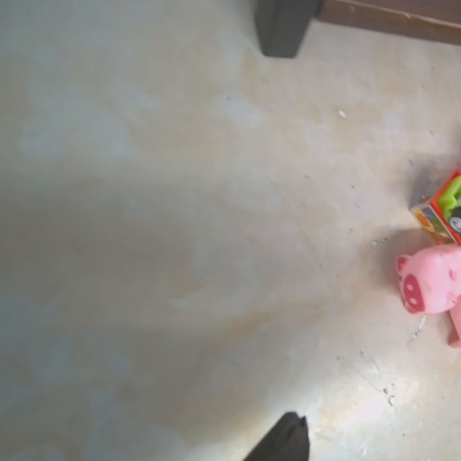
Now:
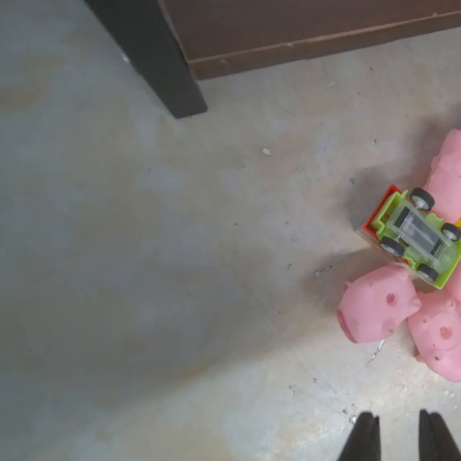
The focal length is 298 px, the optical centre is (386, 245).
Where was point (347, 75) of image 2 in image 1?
[415, 67]
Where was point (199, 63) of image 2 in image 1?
[335, 1]
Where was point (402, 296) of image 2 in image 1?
[460, 273]
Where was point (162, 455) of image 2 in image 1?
[194, 424]
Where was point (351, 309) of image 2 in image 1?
[424, 273]
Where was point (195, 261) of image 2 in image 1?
[263, 204]
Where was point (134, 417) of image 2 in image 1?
[170, 373]
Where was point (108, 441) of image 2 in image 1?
[133, 401]
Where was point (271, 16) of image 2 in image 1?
out of view
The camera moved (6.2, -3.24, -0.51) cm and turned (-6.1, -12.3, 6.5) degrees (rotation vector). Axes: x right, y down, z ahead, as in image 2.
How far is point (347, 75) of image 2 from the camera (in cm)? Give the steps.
Same point in image 1: (415, 67)
Lens distortion: small, but non-square pixels can throw off triangulation
Depth by eye: about 16.4 cm
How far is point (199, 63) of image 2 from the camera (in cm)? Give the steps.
Same point in image 1: (335, 1)
Lens distortion: small, but non-square pixels can throw off triangulation
Depth by eye: about 10.6 cm
